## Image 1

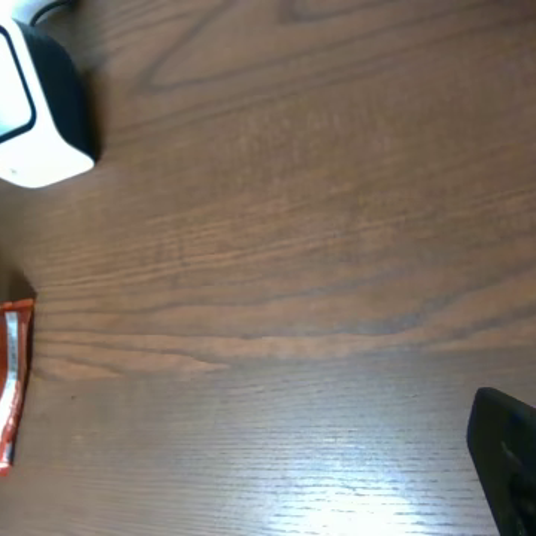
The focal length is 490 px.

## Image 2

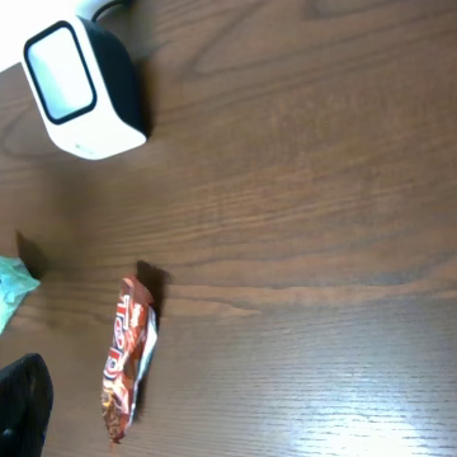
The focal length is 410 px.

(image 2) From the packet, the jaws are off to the right as seen in the photo.
